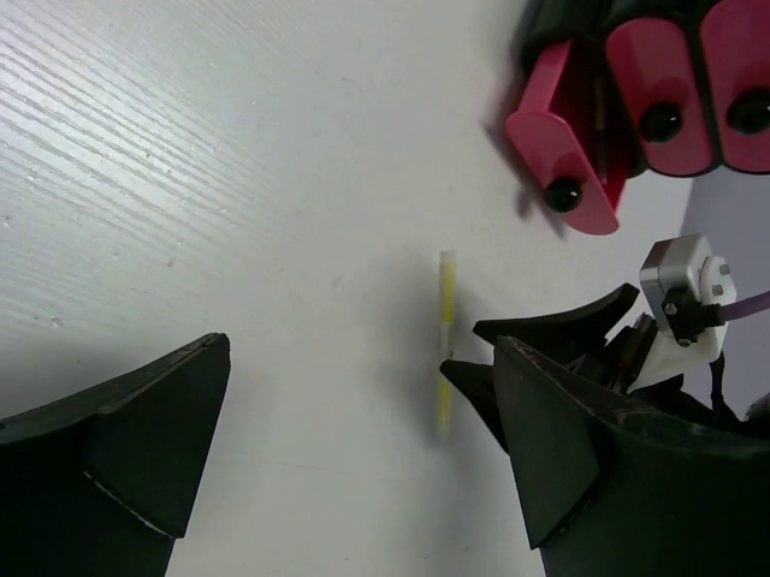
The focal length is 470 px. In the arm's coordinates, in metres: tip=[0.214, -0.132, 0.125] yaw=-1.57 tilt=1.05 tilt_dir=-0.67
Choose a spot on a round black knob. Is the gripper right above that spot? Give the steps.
Round black knob: pixel (750, 111)
Where the gripper would land: (195, 306)
Offset right in the picture ≈ 0.320 m
Offset up in the picture ≈ 0.118 m
Picture right, in the arm's axes = (cos(yaw), sin(yaw)) = (cos(-1.57), sin(-1.57)) = (0.001, -1.000)
Picture up, in the arm's axes = (-sin(yaw), cos(yaw)) = (1.000, 0.001)
Move = offset right * picture right + offset up * picture up = 0.320 * (0.001, -1.000) + 0.118 * (1.000, 0.001) = (0.118, -0.320) m
Target = tip + move = (0.214, -0.132) + (0.118, -0.320) = (0.332, -0.452) m
Length of the move = sqrt(0.118^2 + (-0.320)^2) = 0.341 m
Lined up (within 0.02 m)? 0.341 >= 0.02, so no
